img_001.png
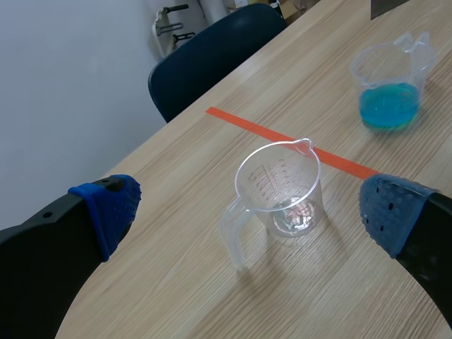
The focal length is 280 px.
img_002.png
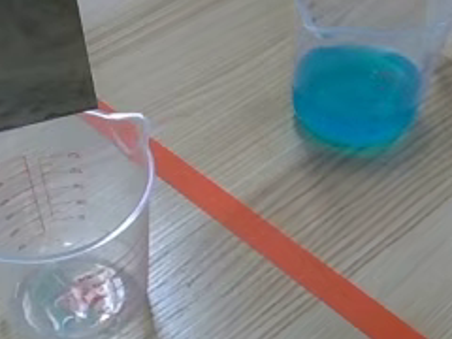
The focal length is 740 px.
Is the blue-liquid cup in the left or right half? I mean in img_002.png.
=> right
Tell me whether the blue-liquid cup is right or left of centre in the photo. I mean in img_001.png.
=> right
